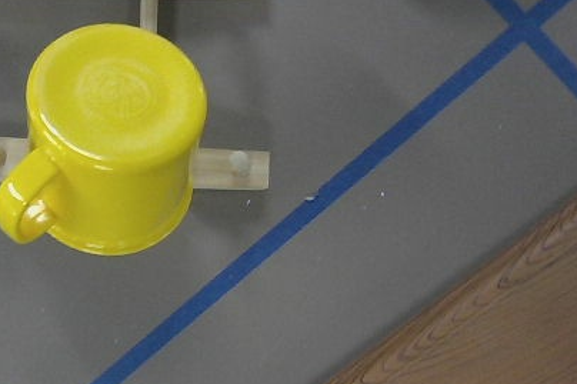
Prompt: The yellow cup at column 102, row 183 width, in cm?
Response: Something like 5.9 cm.

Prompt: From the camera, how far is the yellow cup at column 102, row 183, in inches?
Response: Depth: 9.4 in.

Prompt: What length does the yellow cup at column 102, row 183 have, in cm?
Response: My estimate is 9.4 cm.

